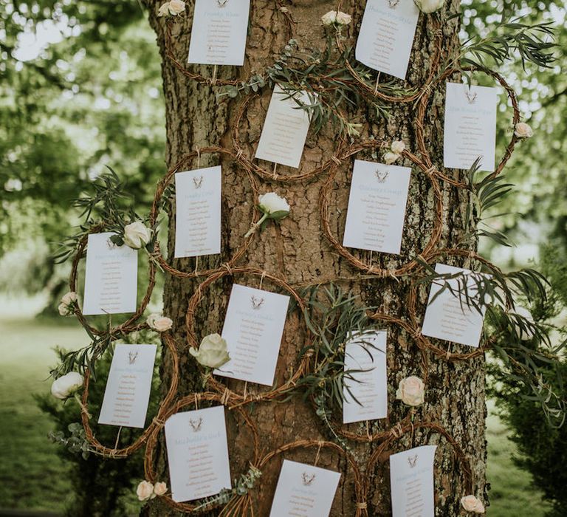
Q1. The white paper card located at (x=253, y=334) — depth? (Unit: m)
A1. Approximately 1.70 m

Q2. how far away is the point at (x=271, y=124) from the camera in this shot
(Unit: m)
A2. Approximately 1.72 m

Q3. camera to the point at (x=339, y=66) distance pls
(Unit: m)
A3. Approximately 1.71 m

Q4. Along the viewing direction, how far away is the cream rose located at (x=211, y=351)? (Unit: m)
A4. Approximately 1.61 m

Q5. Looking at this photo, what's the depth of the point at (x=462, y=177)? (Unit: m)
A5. Approximately 1.84 m

